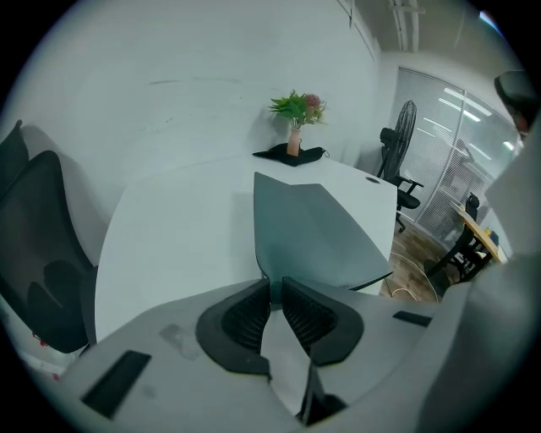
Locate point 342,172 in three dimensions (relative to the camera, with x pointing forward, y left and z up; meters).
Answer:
(0.467, -0.284, 0.180)

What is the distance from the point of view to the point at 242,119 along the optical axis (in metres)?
0.436

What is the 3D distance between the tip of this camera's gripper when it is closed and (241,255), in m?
0.059

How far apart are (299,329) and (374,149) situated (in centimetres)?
264.4

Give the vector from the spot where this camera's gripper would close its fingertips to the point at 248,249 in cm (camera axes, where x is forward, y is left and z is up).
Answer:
(4.6, 3.9, 1.3)

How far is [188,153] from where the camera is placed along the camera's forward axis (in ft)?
1.235

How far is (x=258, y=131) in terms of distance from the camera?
0.512 meters

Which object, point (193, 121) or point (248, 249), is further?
point (193, 121)

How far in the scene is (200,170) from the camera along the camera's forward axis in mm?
364

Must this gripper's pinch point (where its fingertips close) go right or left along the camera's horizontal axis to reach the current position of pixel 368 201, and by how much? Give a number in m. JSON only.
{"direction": "right", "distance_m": 0.237}

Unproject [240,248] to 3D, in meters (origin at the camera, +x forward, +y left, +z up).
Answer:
(0.156, 0.040, -0.040)

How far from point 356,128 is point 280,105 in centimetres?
135.0

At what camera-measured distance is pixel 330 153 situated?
1051 mm

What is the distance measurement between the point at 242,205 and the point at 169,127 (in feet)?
1.246

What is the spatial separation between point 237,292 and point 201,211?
176 mm

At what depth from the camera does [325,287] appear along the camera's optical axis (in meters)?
0.082

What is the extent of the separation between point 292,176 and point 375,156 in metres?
2.348

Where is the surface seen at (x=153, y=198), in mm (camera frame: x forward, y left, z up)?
(233, 277, 42)

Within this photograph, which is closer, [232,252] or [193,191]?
[232,252]

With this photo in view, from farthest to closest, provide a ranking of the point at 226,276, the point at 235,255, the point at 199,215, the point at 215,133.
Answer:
the point at 215,133
the point at 199,215
the point at 235,255
the point at 226,276

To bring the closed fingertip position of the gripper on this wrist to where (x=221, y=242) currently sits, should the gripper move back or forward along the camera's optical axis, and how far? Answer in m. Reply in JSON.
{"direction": "forward", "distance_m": 0.051}

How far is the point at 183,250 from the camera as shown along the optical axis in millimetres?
144

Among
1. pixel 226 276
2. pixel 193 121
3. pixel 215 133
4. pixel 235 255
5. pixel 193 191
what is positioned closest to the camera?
pixel 226 276

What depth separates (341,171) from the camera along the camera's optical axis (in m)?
0.476

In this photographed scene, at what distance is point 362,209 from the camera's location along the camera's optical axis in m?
0.251

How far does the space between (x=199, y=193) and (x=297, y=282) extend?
265 mm

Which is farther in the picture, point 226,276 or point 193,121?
point 193,121
